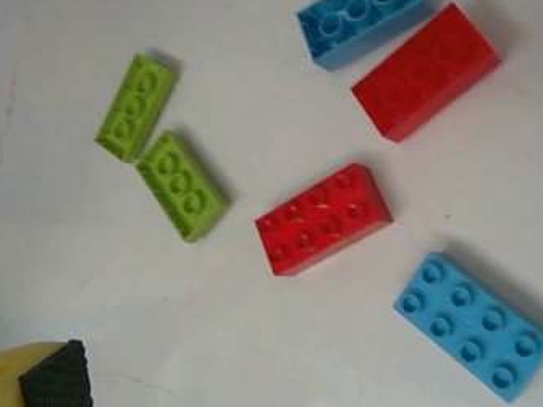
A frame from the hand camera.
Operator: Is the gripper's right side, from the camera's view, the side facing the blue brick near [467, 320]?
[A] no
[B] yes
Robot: B
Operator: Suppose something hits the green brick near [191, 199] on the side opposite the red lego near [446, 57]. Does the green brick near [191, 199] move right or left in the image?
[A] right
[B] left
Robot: A
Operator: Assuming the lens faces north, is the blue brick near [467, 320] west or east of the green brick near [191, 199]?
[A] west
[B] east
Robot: B
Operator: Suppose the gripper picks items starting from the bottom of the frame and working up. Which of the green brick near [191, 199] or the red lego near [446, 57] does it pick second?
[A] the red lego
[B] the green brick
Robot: A
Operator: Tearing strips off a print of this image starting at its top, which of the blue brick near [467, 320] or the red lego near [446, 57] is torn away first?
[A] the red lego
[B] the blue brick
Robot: A
